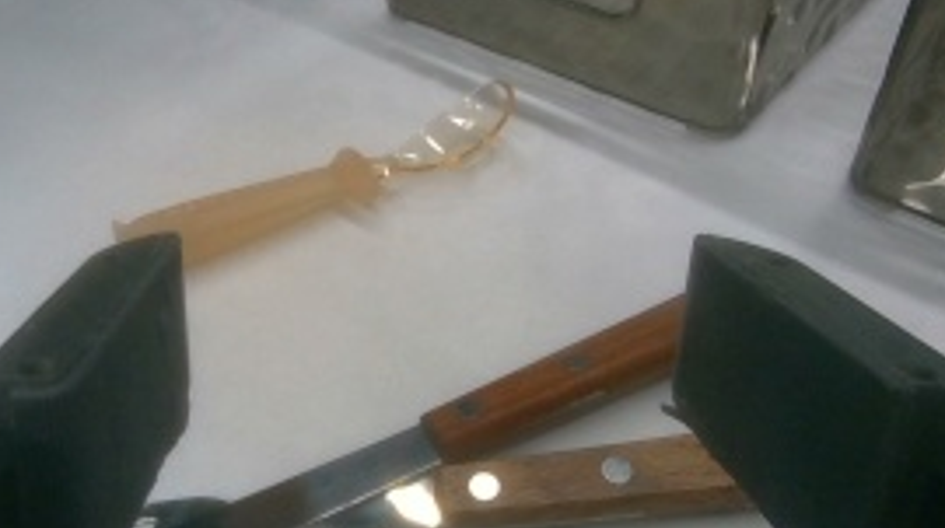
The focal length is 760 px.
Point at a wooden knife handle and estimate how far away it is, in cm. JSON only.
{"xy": [607, 365], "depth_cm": 16.8}
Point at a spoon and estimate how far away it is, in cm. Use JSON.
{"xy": [236, 218], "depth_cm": 23.2}
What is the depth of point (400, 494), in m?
0.16
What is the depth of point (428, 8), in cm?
29.1
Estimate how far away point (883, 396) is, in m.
0.07
